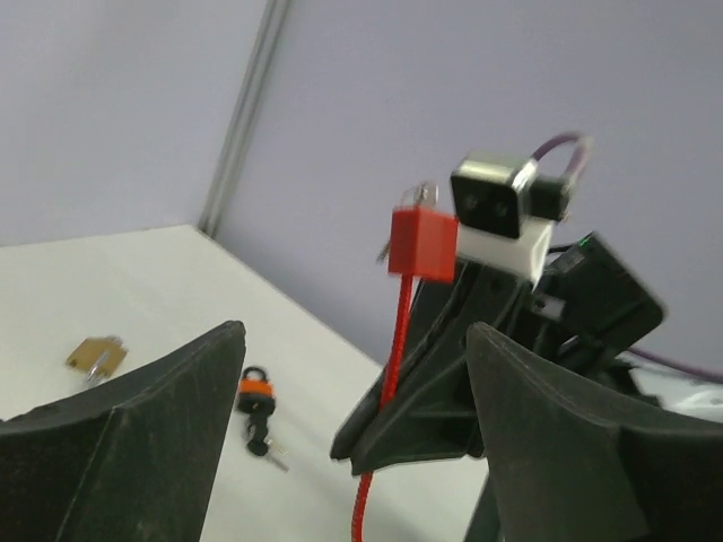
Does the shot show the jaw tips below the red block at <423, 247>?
Yes.
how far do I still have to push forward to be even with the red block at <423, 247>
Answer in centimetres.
4.3 cm.
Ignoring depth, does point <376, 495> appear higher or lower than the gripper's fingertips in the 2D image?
Lower.
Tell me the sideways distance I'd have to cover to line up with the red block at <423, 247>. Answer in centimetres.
2.8 cm to the right.
